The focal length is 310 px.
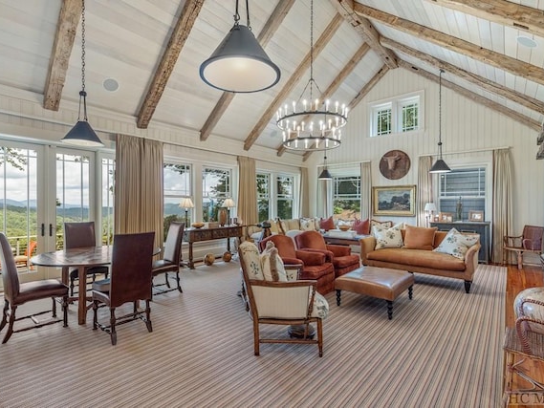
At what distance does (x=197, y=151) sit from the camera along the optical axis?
7.34 meters

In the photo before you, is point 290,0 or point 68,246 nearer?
point 68,246

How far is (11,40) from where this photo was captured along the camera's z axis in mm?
3970

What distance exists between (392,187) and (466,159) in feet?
6.11

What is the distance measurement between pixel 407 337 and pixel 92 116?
591 cm

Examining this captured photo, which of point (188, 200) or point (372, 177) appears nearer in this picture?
point (188, 200)

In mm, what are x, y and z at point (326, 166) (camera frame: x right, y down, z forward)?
(1751, -1206, 9972)

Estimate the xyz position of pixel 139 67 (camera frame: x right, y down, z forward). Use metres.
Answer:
(-2.26, -2.32, 5.13)

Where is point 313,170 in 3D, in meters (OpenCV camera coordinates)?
(1.41, -1.15, 10.62)

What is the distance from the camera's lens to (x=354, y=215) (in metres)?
9.61

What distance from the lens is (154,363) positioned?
2675mm

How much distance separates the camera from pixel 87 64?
183 inches

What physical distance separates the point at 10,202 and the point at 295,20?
19.5 feet

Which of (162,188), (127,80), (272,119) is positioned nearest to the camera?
(127,80)

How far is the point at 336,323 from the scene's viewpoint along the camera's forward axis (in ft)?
11.8

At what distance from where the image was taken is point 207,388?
2.33 m

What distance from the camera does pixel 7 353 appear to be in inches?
110

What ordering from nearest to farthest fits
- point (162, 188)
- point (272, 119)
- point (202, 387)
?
point (202, 387), point (162, 188), point (272, 119)

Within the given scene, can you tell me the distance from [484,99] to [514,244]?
335 centimetres

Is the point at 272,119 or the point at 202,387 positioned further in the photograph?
the point at 272,119

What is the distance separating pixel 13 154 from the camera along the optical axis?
4805 millimetres

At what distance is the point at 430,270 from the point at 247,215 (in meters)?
4.67

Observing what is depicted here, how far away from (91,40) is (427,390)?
5752 mm
